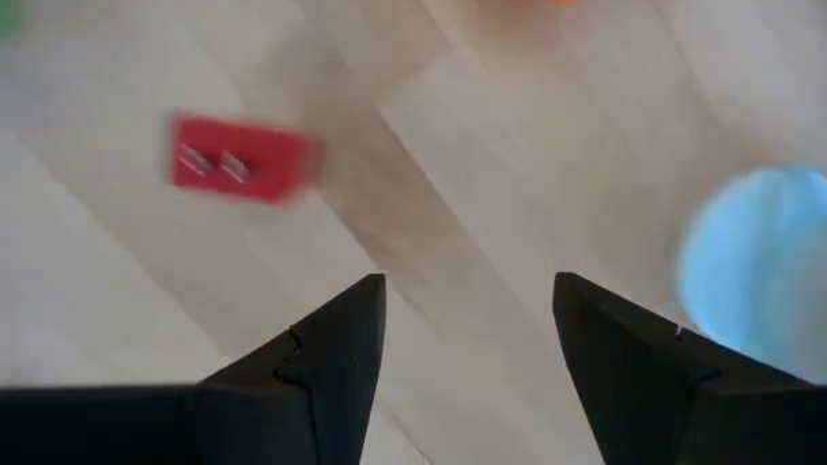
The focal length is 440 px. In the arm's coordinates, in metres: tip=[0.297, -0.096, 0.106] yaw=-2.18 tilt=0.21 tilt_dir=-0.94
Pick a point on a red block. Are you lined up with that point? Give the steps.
Red block: pixel (242, 161)
Where the gripper would land: (438, 215)
Error right in the picture: about -0.076 m
Error up in the picture: about 0.030 m
Picture right, in the arm's axes = (cos(yaw), sin(yaw)) = (cos(-2.18), sin(-2.18)) = (-0.572, -0.820)
Picture up, in the arm's axes = (-sin(yaw), cos(yaw)) = (0.820, -0.572)
Move = error right * picture right + error up * picture up = -0.076 * (-0.572, -0.820) + 0.030 * (0.820, -0.572) = (0.068, 0.045) m
New position = tip + move = (0.297, -0.096) + (0.068, 0.045) = (0.365, -0.051) m
Length of the move = sqrt(0.068^2 + 0.045^2) = 0.082 m
Lined up (within 0.02 m)? 0.082 >= 0.02, so no
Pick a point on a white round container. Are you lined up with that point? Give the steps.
White round container: pixel (774, 261)
Where the gripper would land: (438, 215)
Error right in the picture: about 0.171 m
Error up in the picture: about -0.022 m
Picture right, in the arm's axes = (cos(yaw), sin(yaw)) = (cos(-2.18), sin(-2.18)) = (-0.572, -0.820)
Picture up, in the arm's axes = (-sin(yaw), cos(yaw)) = (0.820, -0.572)
Move = error right * picture right + error up * picture up = 0.171 * (-0.572, -0.820) + (-0.022) * (0.820, -0.572) = (-0.116, -0.128) m
New position = tip + move = (0.297, -0.096) + (-0.116, -0.128) = (0.181, -0.224) m
Length of the move = sqrt((-0.116)^2 + (-0.128)^2) = 0.173 m
Lined up (within 0.02 m)? 0.173 >= 0.02, so no
